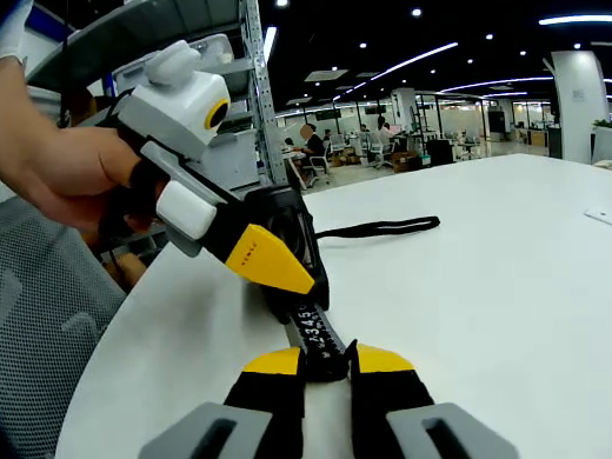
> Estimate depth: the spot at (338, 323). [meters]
Somewhere near 0.153 metres.
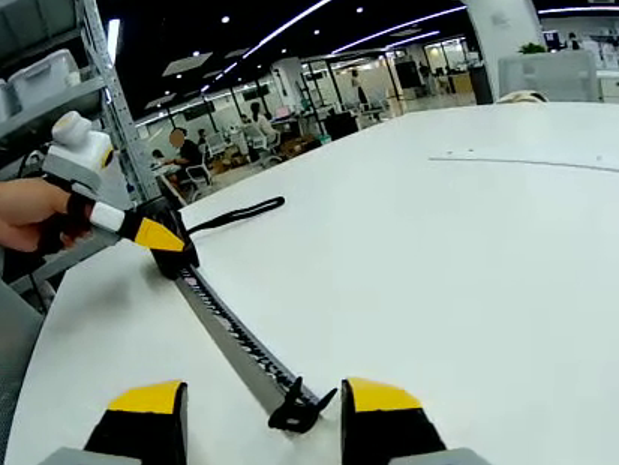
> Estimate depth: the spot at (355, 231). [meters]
Somewhere near 0.298 metres.
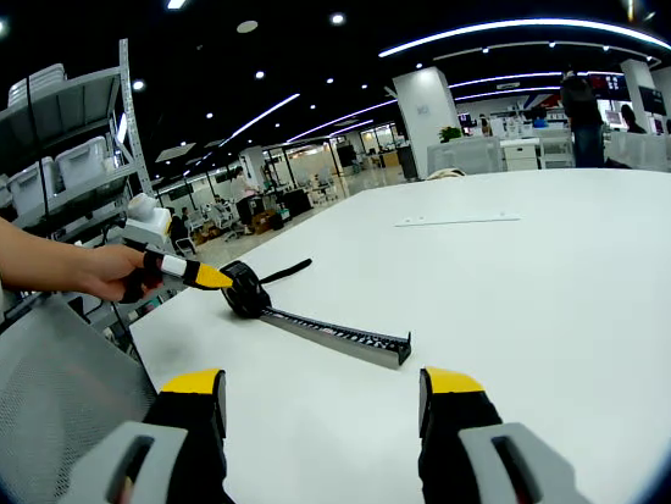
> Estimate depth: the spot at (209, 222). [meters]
Somewhere near 5.215 metres.
